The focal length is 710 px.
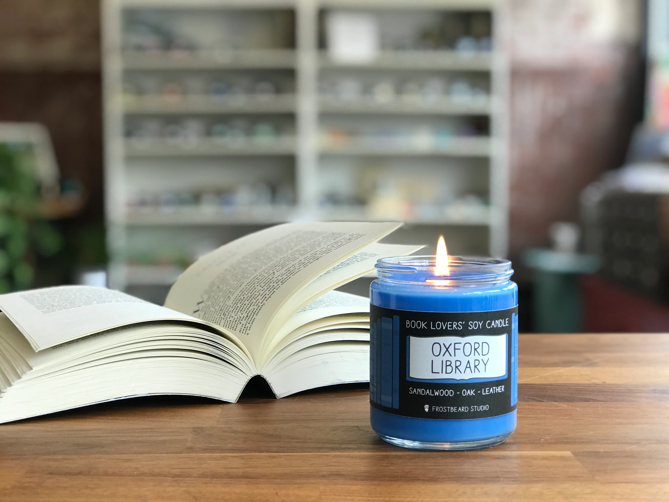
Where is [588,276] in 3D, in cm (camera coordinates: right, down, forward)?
(122, 12, 341)

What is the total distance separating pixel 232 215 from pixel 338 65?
101 centimetres

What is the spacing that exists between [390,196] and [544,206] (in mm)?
952

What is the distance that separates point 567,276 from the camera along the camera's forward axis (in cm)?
374

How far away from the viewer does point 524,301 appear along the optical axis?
4176mm

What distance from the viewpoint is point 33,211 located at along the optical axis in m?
2.81

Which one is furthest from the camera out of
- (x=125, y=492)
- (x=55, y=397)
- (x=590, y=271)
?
(x=590, y=271)

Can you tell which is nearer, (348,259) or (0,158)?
(348,259)

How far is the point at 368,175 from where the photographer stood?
414 centimetres

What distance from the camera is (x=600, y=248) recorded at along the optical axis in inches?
126

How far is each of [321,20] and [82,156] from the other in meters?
1.53

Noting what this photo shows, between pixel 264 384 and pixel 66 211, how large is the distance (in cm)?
333

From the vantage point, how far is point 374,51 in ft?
13.0

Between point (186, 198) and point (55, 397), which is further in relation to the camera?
point (186, 198)

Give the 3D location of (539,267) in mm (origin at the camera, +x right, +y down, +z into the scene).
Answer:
(1131, 89, 3938)

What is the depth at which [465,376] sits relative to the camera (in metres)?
0.43

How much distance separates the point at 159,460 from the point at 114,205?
11.9 feet

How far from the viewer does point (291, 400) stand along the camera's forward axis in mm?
564

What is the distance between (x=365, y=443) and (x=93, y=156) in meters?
3.82

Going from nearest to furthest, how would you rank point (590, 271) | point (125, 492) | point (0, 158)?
point (125, 492)
point (0, 158)
point (590, 271)

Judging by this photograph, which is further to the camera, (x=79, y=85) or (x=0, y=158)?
(x=79, y=85)

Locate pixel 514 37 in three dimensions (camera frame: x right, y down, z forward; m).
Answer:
(1.04, -1.23, 4.11)

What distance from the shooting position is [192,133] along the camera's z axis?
393 centimetres
